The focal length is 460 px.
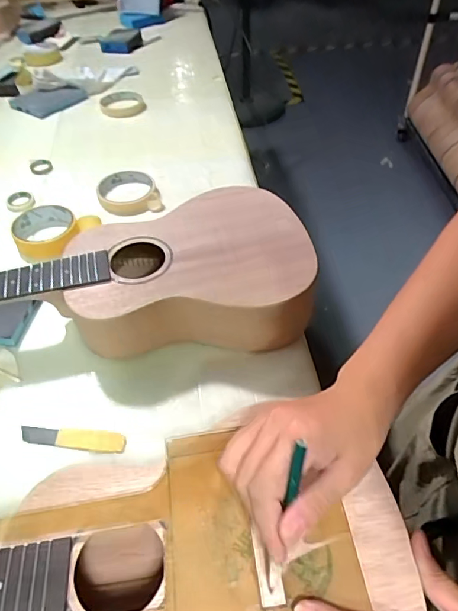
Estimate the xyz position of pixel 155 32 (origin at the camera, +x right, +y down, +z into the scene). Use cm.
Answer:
(-17.5, -65.0, 110.5)

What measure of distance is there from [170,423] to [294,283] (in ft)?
0.604

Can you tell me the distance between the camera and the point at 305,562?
295 millimetres

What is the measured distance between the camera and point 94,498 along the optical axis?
331 millimetres

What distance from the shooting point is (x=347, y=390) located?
1.019ft

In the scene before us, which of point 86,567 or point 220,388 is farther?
point 220,388

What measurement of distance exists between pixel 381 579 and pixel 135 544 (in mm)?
188

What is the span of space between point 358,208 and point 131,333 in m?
1.722

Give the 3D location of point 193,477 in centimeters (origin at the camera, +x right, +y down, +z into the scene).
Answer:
(-2.6, 12.5, 33.6)

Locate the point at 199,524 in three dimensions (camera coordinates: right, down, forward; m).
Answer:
(-0.020, 0.147, 0.313)

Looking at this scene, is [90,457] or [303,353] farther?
[303,353]

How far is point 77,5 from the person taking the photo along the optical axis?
1282 millimetres

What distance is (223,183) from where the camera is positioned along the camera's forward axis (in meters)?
0.752

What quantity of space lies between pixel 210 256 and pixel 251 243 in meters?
0.048

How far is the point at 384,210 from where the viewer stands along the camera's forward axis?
6.600 ft

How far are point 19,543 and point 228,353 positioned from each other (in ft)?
0.849

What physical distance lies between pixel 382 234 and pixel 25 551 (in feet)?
6.414

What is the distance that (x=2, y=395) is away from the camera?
0.468 metres

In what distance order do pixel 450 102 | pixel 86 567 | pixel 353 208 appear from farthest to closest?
pixel 353 208, pixel 450 102, pixel 86 567

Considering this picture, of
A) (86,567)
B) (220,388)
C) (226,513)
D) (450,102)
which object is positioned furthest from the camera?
(450,102)

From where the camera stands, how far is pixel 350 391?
0.308 m

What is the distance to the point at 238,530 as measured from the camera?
0.310m

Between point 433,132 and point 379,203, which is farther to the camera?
point 379,203
